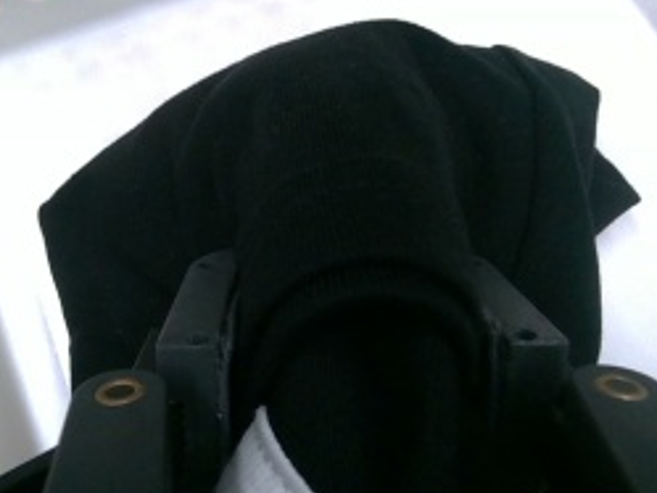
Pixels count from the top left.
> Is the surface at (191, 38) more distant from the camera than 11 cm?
yes
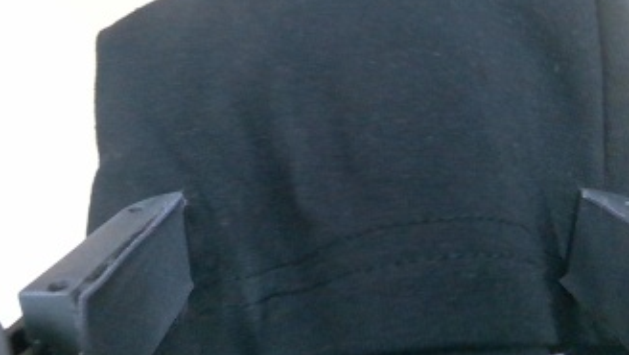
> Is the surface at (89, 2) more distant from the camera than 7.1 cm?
yes
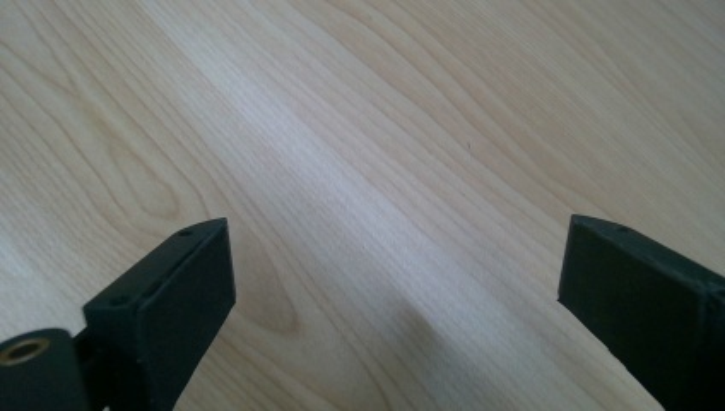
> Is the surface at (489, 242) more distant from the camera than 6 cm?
yes
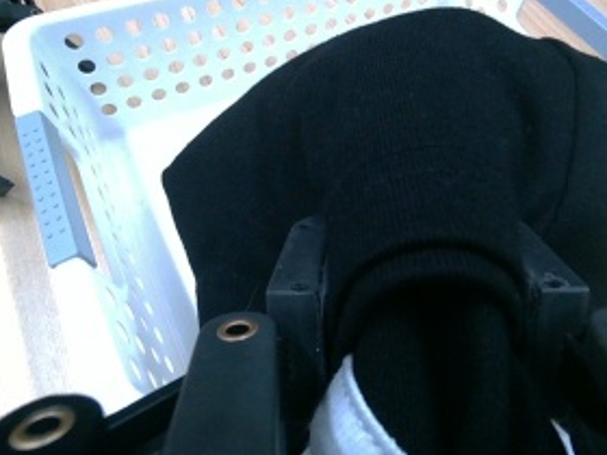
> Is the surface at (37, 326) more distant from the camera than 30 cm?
no
